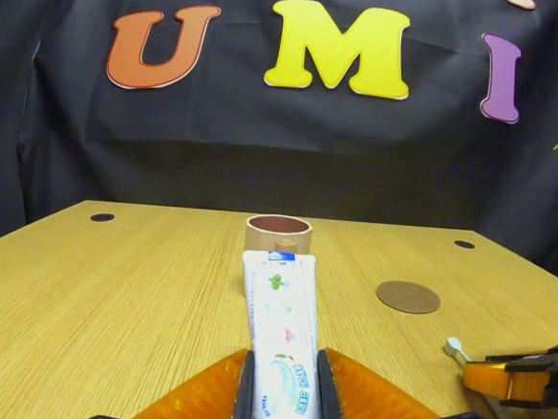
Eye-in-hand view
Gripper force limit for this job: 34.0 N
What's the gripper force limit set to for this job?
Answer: 34.0 N
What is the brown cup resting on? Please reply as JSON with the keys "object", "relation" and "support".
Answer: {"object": "brown cup", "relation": "on", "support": "wooden table"}
Need depth of the toothpaste at (x=282, y=347) from the camera. No need to be exact. Spell it out.
Answer: One hundred twenty-one millimetres.
Can you measure the desktop at (x=62, y=309) to the toothpaste at (x=282, y=347)? No need to be exact. Spell it out.
Answer: Two hundred eighty millimetres.
What is the distance between the camera and the point at (x=200, y=163)? No need to be exact. Spell it out.
Answer: Six hundred seventy-eight millimetres.
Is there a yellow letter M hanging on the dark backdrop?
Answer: Yes, a yellow M is on the dark backdrop.
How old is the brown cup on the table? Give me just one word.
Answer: Unknown
